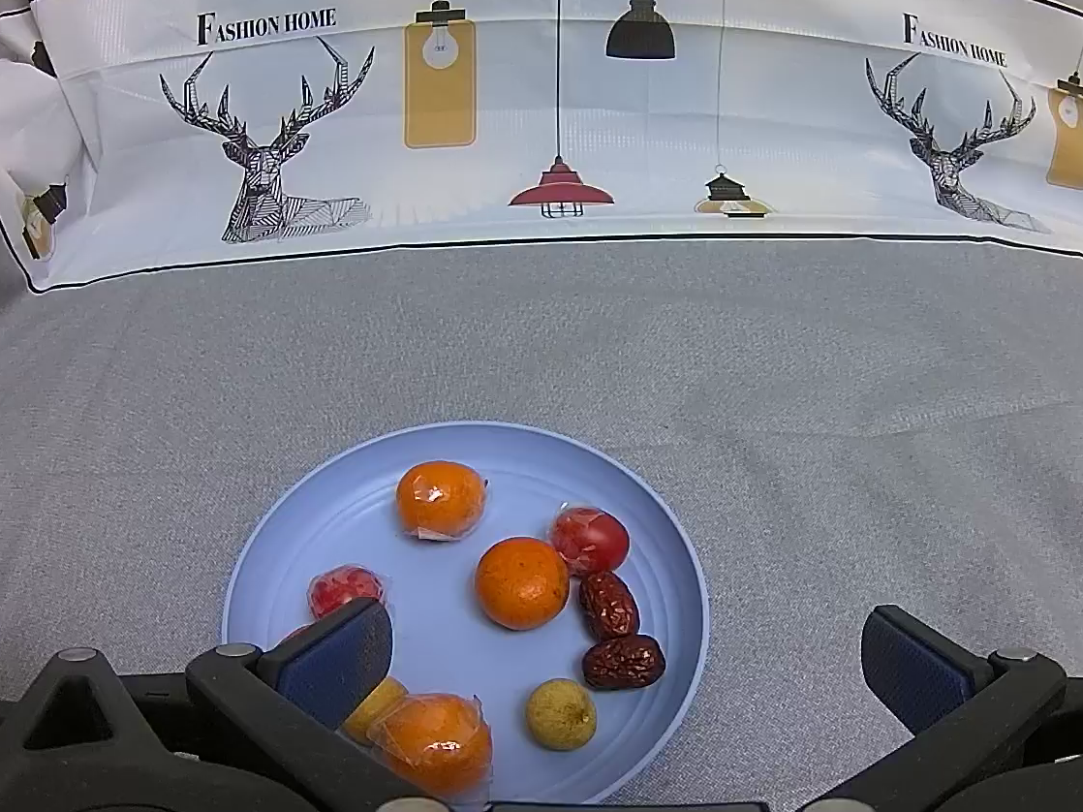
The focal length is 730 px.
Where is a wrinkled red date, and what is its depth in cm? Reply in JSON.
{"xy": [610, 610], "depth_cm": 29.1}
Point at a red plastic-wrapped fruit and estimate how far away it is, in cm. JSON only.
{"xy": [588, 537], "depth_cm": 30.6}
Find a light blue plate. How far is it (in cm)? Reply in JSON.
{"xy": [335, 515], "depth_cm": 32.3}
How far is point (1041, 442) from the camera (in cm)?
39.6
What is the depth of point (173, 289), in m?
0.454
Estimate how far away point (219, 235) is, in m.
0.505
